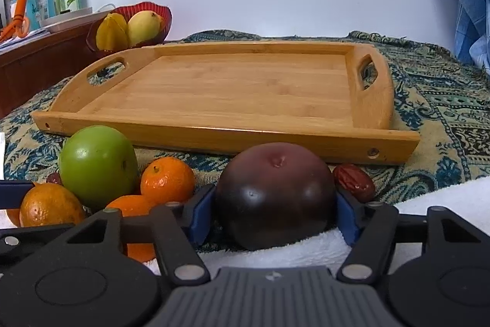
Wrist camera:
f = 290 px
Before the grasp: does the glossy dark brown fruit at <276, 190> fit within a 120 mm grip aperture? Yep.
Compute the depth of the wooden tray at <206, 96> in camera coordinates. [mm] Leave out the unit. 292
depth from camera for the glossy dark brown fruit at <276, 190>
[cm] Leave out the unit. 11.9
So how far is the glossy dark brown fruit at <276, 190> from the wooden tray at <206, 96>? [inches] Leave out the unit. 7.7
